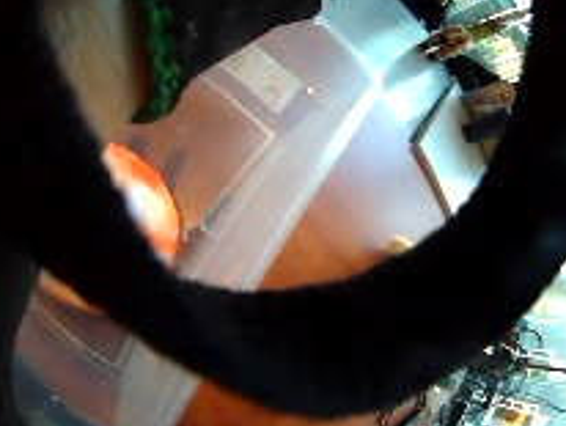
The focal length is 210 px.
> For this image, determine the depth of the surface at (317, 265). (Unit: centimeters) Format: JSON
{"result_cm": 23}
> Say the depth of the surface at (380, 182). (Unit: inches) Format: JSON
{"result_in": 12}
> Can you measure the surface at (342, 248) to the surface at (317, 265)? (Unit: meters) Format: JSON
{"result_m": 0.04}
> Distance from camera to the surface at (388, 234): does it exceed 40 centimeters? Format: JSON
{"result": false}
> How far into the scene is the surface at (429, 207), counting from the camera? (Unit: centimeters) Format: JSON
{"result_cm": 34}
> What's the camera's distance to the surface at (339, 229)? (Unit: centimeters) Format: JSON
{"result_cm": 25}
